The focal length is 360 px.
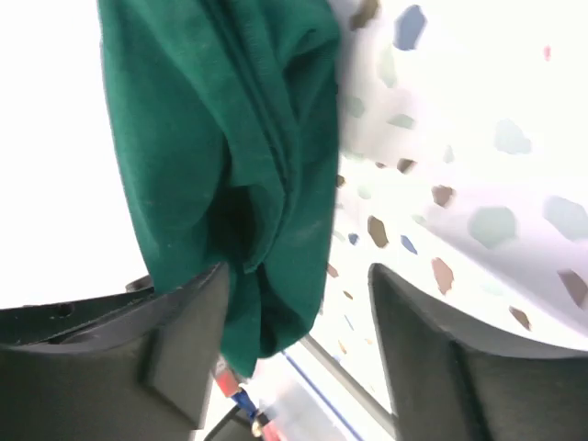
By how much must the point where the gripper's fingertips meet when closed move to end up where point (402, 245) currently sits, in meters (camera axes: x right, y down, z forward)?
(0.052, -0.008, 0.029)

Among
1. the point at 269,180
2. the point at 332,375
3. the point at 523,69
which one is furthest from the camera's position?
the point at 332,375

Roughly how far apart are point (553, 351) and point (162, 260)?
16.7 centimetres

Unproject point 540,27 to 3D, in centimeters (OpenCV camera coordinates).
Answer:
(6.3, -5.2, 9.3)

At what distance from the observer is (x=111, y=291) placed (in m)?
0.799

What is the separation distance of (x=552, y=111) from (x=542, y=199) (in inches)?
1.09

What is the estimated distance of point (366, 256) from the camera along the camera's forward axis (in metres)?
0.211

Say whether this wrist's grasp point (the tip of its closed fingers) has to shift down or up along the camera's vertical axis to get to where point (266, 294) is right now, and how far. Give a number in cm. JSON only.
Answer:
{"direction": "down", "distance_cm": 3.2}

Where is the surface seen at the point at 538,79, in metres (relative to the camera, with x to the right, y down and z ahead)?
(0.066, -0.041, 0.099)

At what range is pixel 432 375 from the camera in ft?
0.264

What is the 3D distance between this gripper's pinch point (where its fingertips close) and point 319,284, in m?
0.116

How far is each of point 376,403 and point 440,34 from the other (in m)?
0.282

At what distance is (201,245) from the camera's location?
0.617 feet

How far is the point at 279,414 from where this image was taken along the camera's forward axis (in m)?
0.689

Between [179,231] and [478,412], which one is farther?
[179,231]

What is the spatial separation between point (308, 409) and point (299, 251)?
34.9 cm

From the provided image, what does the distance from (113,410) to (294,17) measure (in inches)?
5.09

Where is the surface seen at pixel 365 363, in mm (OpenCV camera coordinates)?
(50, 107, 280)

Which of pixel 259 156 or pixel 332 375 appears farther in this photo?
pixel 332 375

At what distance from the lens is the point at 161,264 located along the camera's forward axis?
0.586ft

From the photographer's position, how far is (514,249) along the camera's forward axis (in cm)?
12.9

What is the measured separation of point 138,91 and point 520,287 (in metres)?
0.157

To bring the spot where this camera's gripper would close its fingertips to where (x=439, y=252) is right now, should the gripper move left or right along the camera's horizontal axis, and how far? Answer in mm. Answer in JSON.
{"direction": "right", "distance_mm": 63}

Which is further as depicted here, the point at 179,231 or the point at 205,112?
the point at 179,231

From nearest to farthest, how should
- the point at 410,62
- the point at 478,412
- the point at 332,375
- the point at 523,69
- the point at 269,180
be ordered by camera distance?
the point at 478,412
the point at 523,69
the point at 410,62
the point at 269,180
the point at 332,375

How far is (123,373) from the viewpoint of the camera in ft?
0.211

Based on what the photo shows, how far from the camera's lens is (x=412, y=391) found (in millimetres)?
95
